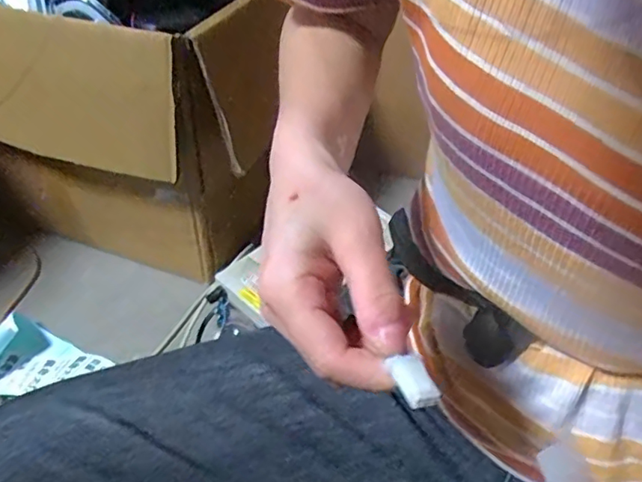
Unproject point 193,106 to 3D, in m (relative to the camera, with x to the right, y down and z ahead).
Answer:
(-0.173, -0.182, 0.754)

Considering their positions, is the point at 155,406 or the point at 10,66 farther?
the point at 10,66

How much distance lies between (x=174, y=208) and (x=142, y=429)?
0.579m

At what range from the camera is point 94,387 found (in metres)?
0.396

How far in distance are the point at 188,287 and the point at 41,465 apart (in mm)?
678

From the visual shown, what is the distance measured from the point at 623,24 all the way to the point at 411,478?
0.327 m

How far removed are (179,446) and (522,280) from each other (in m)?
0.250

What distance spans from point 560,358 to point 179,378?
0.837ft

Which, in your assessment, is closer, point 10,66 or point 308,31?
point 308,31

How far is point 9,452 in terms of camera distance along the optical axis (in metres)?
0.364

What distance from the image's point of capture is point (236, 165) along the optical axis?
2.645ft

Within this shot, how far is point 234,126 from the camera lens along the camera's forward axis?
0.792 m

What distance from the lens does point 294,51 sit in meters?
0.341

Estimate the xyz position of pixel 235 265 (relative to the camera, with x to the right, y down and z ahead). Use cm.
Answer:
(-13.1, 3.7, 85.1)

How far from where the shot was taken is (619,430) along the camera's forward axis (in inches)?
12.65

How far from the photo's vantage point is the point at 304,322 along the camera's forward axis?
0.684ft

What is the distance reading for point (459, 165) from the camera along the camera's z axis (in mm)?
281

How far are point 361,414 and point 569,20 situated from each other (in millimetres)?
297

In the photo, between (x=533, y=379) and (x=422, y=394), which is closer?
(x=422, y=394)

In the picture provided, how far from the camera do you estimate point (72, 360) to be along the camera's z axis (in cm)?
84.2

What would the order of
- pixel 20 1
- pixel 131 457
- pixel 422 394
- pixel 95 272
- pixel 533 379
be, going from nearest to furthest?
pixel 422 394, pixel 533 379, pixel 131 457, pixel 20 1, pixel 95 272

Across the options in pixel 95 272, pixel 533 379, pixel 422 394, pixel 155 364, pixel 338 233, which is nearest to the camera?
pixel 422 394

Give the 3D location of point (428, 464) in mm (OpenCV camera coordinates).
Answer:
(78, 162, 404)
